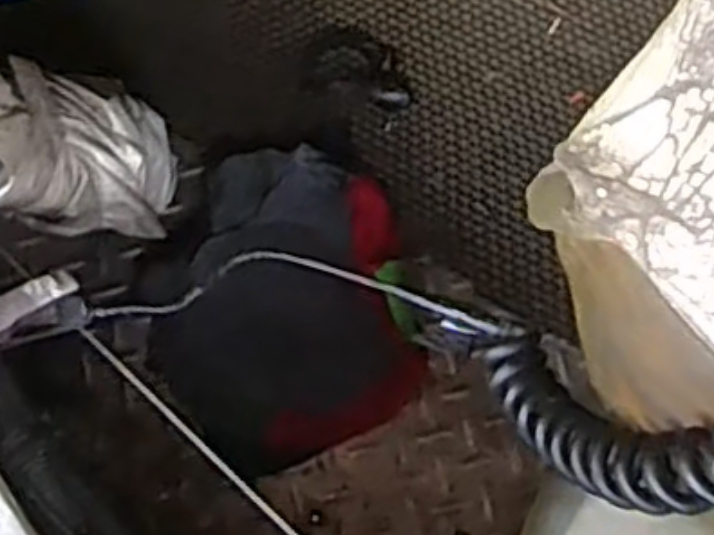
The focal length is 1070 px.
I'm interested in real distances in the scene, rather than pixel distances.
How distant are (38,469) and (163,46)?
0.304 m

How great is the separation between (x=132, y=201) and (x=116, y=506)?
193 mm

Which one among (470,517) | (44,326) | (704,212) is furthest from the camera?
(470,517)

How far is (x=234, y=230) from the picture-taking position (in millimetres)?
581

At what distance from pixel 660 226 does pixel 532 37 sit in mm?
384

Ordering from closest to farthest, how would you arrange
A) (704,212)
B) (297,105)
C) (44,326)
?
(704,212)
(44,326)
(297,105)

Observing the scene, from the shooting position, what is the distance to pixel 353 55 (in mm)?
647

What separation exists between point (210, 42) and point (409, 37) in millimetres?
120

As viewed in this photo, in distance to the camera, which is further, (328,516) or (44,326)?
(328,516)

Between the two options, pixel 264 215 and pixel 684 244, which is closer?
pixel 684 244

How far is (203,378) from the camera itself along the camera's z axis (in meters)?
0.601

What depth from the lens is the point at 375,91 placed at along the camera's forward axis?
0.643m

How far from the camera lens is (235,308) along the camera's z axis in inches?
23.80

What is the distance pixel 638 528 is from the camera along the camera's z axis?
0.362 meters

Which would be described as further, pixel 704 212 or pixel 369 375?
pixel 369 375

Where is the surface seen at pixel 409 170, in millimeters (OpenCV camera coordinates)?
(31, -57, 633)

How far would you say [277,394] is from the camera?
0.600 metres

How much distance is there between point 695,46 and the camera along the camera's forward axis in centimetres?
30.1

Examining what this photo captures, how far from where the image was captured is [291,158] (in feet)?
1.968

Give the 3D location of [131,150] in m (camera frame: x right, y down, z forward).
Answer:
(-0.103, -0.053, 0.494)

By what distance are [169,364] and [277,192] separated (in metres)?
0.114

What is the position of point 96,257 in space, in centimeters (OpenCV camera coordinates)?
(-14.9, -0.6, 61.9)

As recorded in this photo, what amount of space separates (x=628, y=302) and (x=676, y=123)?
5.2 centimetres
